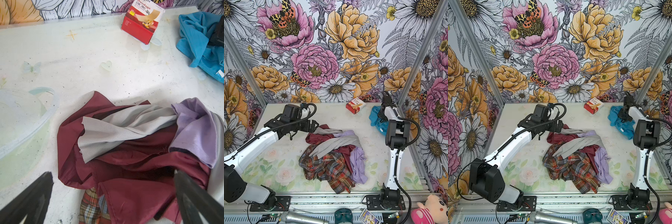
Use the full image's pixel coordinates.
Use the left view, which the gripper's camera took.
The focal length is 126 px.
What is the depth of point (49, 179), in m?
0.090
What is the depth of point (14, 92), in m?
0.293
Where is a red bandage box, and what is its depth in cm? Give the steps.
Location: (142, 23)
Endpoints: (128, 10), (156, 27)
Size in the image = sqrt((156 - 128)^2 + (27 - 10)^2) = 33 px
True size: about 10.4 cm
Depth = focal length * true size / size in the image = 126 * 10.4 / 33 = 39.7 cm
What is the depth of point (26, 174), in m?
0.252
